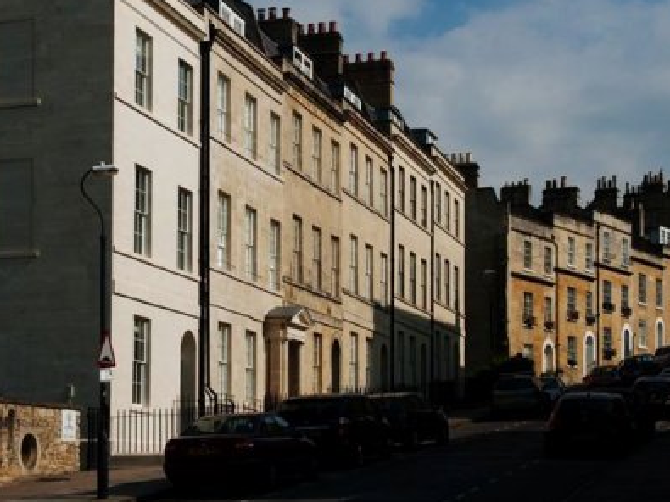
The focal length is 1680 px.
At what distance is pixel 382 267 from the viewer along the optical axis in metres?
63.5

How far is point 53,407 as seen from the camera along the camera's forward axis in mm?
34858

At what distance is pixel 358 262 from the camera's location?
59925mm

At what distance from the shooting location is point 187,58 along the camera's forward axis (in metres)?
43.6

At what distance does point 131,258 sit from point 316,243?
1627 centimetres

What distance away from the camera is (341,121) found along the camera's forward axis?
57.5 m

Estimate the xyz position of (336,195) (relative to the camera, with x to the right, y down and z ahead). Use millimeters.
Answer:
(58, -1865, 56907)

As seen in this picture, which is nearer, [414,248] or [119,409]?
[119,409]

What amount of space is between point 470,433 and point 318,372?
590 cm

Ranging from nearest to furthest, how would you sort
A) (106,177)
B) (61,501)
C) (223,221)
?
(61,501), (106,177), (223,221)

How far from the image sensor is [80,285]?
1508 inches

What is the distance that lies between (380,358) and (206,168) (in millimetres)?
20349

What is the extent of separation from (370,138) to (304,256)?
9423 mm

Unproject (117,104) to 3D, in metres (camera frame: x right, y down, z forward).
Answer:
(-5.03, -3.40, 38.70)

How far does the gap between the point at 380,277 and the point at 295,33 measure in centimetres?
1100

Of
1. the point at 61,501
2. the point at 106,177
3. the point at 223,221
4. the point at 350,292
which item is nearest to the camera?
the point at 61,501

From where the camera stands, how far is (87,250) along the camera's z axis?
126ft

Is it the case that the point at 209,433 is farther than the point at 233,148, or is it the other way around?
the point at 233,148

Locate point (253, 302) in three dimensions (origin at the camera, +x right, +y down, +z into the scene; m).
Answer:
(-2.33, 1.48, 48.11)

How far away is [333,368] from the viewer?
186 ft

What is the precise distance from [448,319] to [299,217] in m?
23.7

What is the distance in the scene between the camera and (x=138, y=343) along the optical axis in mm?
40017

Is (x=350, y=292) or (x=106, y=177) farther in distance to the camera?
(x=350, y=292)
